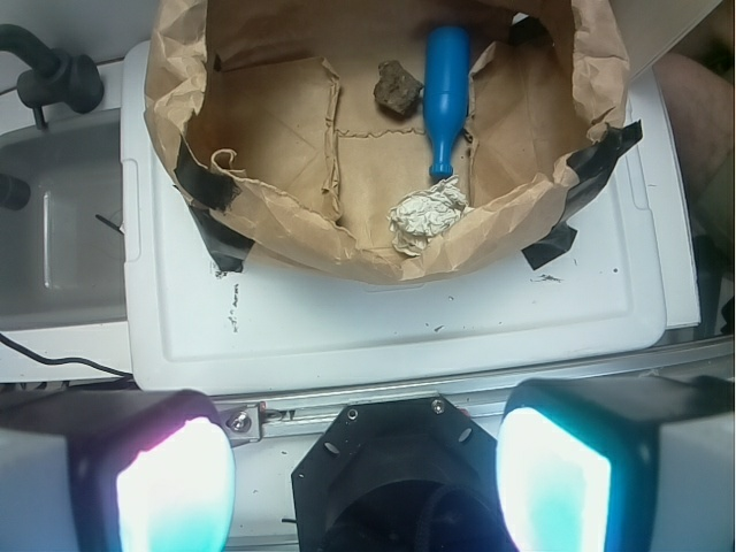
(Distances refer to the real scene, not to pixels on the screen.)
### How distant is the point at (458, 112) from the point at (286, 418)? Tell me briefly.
Close to 253 millimeters.

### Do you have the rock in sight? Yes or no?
yes

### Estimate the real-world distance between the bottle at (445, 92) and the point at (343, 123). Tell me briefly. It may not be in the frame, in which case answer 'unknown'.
Looks like 78 millimeters.

